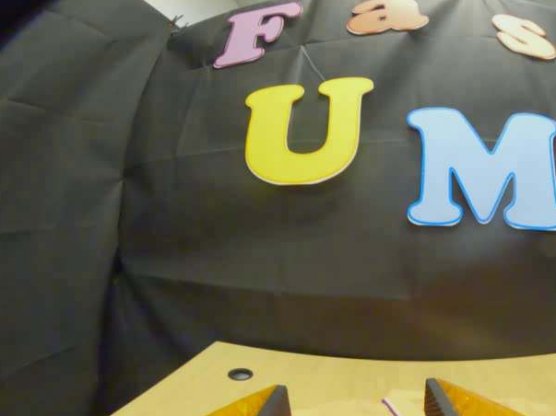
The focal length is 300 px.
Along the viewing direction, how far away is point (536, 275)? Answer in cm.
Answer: 47.7
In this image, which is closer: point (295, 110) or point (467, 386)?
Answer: point (467, 386)
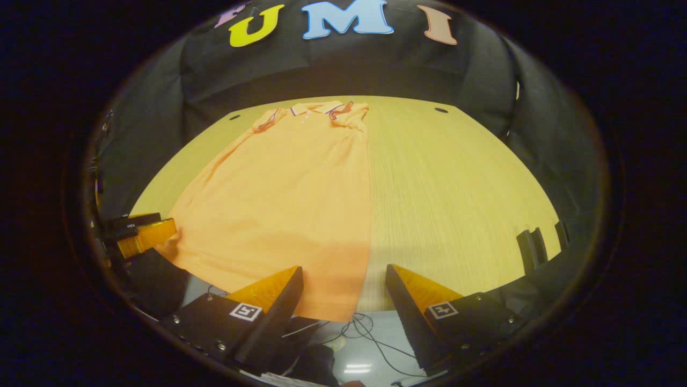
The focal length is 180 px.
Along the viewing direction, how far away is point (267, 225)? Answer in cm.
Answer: 19.2
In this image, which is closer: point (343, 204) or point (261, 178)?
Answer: point (343, 204)
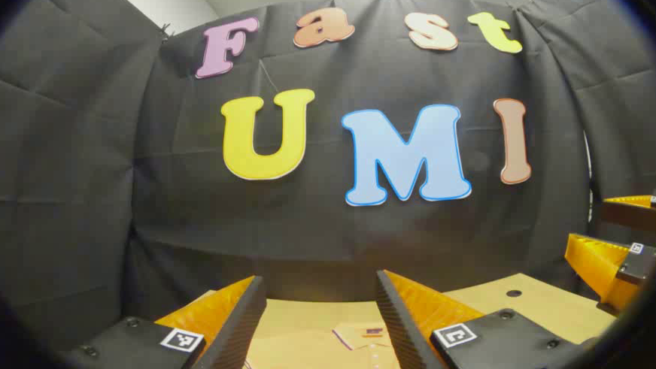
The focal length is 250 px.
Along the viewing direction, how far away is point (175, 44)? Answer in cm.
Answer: 95.4
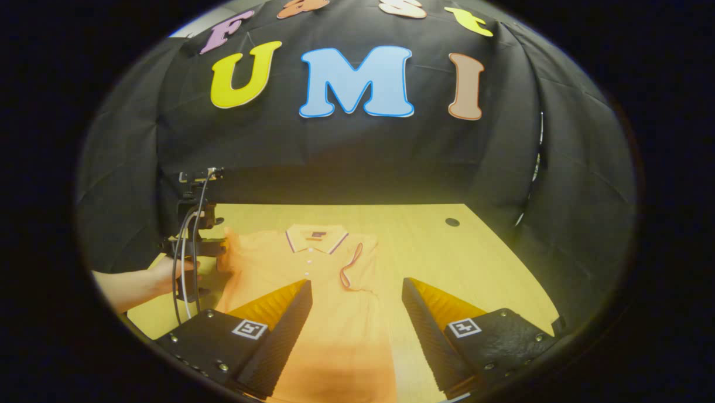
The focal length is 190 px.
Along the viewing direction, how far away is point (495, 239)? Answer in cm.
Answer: 48.6
